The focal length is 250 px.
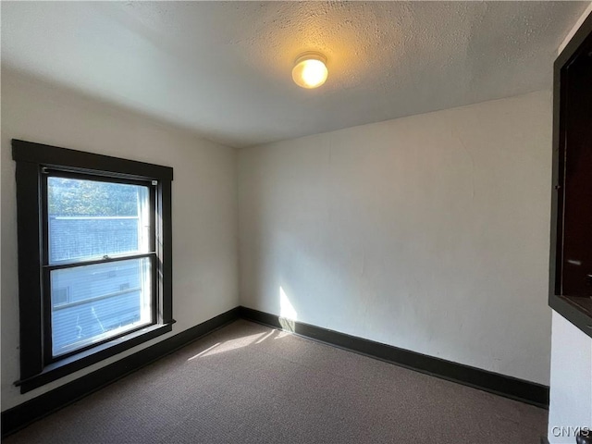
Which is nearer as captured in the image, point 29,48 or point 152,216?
point 29,48

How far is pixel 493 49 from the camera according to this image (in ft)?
4.44

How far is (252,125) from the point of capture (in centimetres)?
248

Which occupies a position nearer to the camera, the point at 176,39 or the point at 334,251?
the point at 176,39

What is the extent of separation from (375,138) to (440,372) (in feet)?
7.26

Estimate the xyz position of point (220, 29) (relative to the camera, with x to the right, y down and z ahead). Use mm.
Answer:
(-366, -937, 1197)

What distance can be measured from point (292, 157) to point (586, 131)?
2287 millimetres

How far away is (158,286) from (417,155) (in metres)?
2.82

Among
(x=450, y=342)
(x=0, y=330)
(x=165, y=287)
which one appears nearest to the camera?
(x=0, y=330)

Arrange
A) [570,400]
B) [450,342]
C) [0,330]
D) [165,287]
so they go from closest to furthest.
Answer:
[570,400], [0,330], [450,342], [165,287]

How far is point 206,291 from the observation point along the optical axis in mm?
2979

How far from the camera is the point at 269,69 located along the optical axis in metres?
1.53

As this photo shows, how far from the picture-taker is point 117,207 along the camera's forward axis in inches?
88.9

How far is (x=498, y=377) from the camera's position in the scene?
6.40 ft

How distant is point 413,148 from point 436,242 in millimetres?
870

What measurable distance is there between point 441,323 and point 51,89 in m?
3.56

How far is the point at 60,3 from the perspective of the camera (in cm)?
105

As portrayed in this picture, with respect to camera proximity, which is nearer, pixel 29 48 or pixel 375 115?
pixel 29 48

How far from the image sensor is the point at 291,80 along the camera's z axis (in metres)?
1.64

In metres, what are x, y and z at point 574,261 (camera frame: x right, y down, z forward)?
(1.45, 0.20, 1.28)

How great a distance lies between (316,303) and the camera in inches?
110

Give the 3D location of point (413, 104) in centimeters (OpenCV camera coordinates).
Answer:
(96, -96, 201)

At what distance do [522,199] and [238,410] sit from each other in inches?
103
